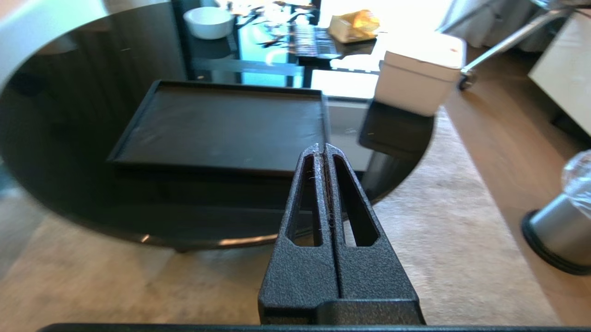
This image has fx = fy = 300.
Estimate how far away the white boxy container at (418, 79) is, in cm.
59.6
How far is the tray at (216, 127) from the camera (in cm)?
53.4
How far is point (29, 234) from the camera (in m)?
0.87
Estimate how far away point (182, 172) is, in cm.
47.5
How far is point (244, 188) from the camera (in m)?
0.46
